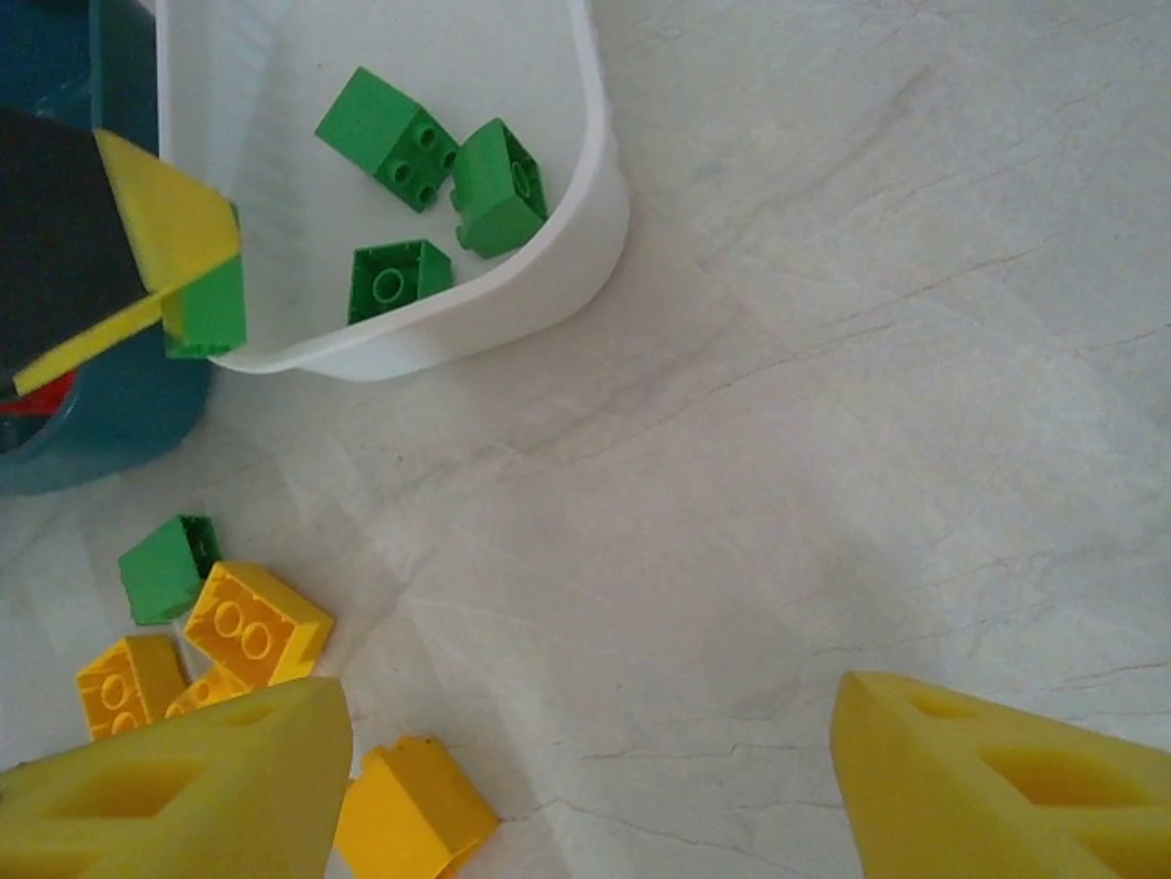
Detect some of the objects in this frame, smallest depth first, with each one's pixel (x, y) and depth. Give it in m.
yellow toy block: [141, 314], 0.167 m
yellow toy block: [178, 227], 0.170 m
yellow toy block: [412, 812], 0.217 m
yellow toy block: [246, 619], 0.265 m
yellow toy block: [132, 685], 0.282 m
white plastic container: [244, 85], 0.303 m
blue plastic container: [77, 63], 0.368 m

